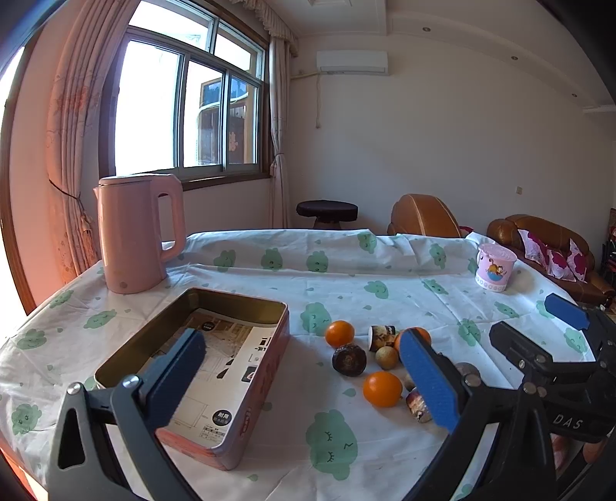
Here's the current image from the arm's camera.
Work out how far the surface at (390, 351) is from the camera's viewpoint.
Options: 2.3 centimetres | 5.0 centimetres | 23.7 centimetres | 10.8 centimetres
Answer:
23.7 centimetres
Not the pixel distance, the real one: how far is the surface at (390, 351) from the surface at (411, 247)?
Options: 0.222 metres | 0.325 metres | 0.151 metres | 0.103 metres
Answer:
0.325 metres
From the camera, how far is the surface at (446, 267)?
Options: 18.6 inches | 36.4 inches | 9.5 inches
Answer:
18.6 inches
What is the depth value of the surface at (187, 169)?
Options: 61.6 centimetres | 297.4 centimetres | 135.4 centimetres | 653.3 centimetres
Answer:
135.4 centimetres
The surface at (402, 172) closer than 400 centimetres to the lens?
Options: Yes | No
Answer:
Yes
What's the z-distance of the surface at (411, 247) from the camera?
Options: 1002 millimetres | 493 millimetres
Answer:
493 millimetres
